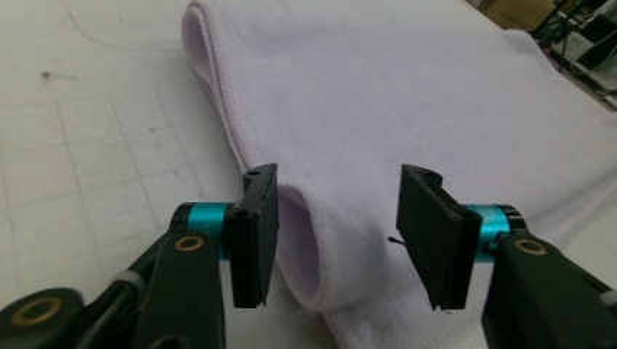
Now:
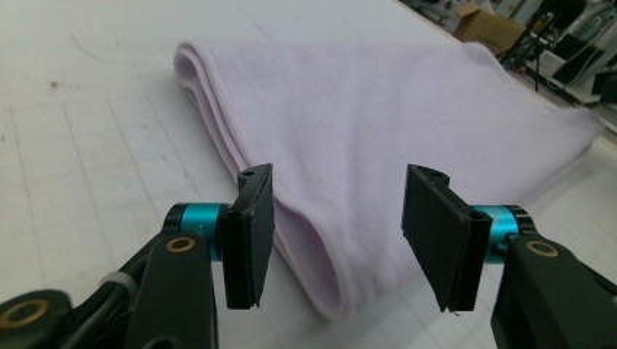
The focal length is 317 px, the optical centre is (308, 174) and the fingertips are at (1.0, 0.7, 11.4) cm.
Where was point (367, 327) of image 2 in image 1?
out of view
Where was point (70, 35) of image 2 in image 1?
[66, 12]
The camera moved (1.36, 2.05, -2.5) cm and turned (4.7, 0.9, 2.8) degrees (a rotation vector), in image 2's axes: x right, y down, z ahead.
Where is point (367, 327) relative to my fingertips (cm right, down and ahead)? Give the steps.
In image 1: out of view, so can't triangulate
Estimated depth ≈ 12.9 cm
Right of the camera = (x − centre x) × depth / focal length = (367 − 308) × 12.9 / 317 = 2.4 cm
Down from the camera = (y − centre y) × depth / focal length = (327 − 174) × 12.9 / 317 = 6.2 cm
From the fingertips = (right, down, depth) − fingertips = (2.4, 6.2, 12.9) − (1.0, 0.7, 11.4) = (1.4, 5.5, 1.5) cm
Between the fingers? no
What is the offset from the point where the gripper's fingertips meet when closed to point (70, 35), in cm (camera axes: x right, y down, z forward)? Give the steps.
In image 1: (66, 12)
Lens distortion: small
Corrected for the turn = (66, 12) rotated by (-4.7, -0.9, -2.8) degrees = (60, 53)
Parallax in y = 53 − 35 = 18 px
Pixels from centre = 53 − 174 = -121 px
Depth = (focal length × move down − pixels from centre × move ahead) / parallax = (317 × 2.05 − (-121) × (-2.5)) / 18 = (649.85 − 302.5) / 18 = 347.35 / 18 = 19.3 cm
Right of the camera ≈ -14.7 cm
Down from the camera ≈ -8.6 cm
From the fingertips = (right, down, depth) − fingertips = (-14.7, -8.6, 19.3) − (1.0, 0.7, 11.4) = (-15.7, -9.3, 7.9) cm
Between the fingers? no
